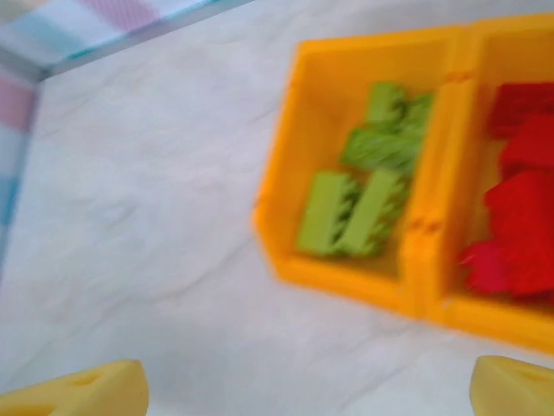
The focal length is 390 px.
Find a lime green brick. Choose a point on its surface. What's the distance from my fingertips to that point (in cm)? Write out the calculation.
Where the fingertips would meet: pixel (307, 378), depth ≈ 9.3 cm
Lime green brick: pixel (335, 192), depth ≈ 29.7 cm
Ahead = object depth − fingertip depth = 29.7 − 9.3 = 20.4 cm
Right of the fingertips ≈ 2.5 cm
Down from the fingertips ≈ -6.6 cm
Straight-line distance = √(ahead² + right² + down²) = √(20.4² + 2.5² + (-6.6)²) = 21.6 cm
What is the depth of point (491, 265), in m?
0.23
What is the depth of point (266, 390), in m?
0.34
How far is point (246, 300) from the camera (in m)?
0.36
